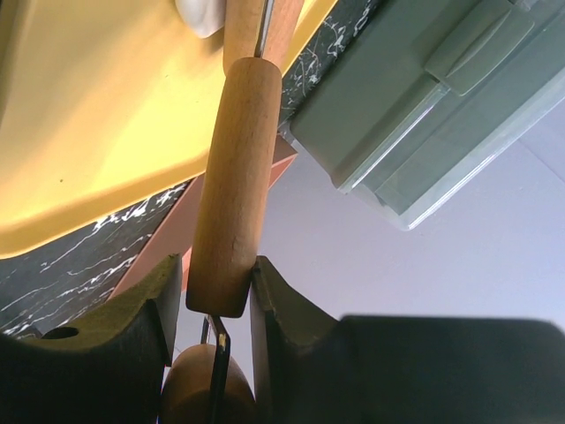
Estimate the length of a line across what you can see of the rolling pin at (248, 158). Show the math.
True size ~ 2.2 cm
Edge pixels: (210, 152), (270, 162)
Size in pixels = sqrt((270 - 210)**2 + (162 - 152)**2) = 61 px
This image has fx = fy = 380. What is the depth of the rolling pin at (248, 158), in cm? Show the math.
Distance from the camera = focal length * true size / size in pixels = 380 * 2.2 / 61 = 13.7 cm
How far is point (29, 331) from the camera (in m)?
0.30
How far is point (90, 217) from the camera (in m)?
0.20
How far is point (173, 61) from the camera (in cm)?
17.4
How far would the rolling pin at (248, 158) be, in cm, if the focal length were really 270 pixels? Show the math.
Distance from the camera = focal length * true size / size in pixels = 270 * 2.2 / 61 = 9.7 cm
